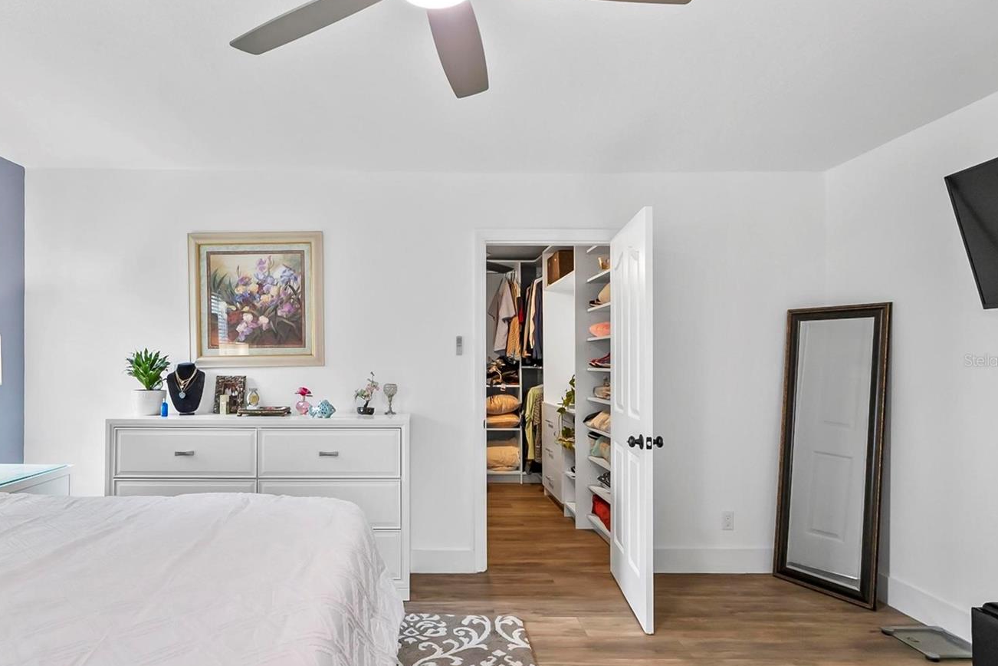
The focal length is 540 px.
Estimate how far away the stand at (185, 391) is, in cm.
318.5
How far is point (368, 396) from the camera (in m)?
3.15
